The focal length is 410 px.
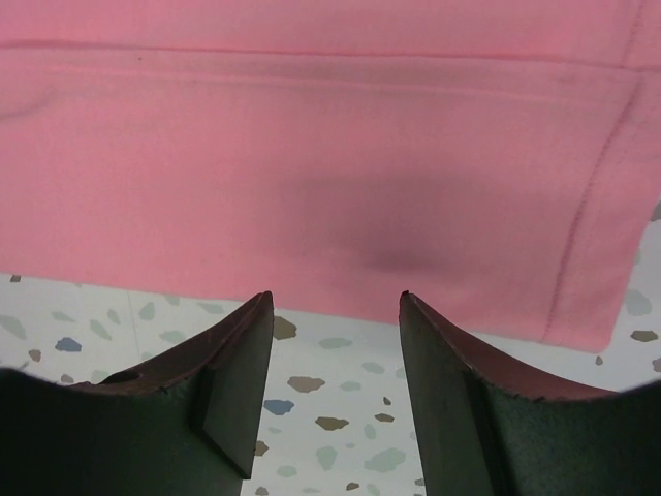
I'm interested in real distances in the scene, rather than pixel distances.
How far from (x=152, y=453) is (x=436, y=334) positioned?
0.07 metres

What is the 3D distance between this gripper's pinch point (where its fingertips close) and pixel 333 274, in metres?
0.04

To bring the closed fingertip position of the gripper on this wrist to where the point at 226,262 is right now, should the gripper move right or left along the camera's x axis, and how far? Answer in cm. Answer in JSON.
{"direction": "left", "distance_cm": 5.3}

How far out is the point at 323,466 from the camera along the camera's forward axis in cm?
25.0

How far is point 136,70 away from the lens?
0.17 metres

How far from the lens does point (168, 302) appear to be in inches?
8.55

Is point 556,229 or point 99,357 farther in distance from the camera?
point 99,357

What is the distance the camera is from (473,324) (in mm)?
188

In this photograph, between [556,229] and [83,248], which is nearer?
[556,229]

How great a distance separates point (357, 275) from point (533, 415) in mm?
141

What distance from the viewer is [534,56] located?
0.14 metres

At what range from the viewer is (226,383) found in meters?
0.09

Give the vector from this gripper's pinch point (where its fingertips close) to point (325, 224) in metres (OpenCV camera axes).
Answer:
(-0.004, -0.031, 0.031)

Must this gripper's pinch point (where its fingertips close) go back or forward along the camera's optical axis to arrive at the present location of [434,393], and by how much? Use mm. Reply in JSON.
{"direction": "back", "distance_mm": 52}

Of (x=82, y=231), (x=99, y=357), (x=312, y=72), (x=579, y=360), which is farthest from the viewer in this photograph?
(x=99, y=357)

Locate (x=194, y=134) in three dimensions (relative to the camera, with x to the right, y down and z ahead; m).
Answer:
(-0.062, -0.051, 0.174)

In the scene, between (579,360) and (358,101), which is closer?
(358,101)

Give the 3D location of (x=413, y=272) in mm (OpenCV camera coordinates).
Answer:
(34, 8, 182)

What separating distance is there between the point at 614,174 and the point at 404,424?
0.16m

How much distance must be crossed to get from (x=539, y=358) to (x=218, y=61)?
0.19m

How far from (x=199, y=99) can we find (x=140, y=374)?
0.417 feet

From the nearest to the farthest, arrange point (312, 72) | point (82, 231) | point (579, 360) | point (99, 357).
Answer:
point (312, 72) < point (579, 360) < point (82, 231) < point (99, 357)

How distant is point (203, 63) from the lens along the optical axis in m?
0.16

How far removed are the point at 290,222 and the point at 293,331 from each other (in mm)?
60

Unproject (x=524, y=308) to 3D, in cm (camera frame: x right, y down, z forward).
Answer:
(8.3, 2.4, 18.0)

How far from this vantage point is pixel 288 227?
0.18 meters

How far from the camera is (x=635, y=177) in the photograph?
5.89 inches
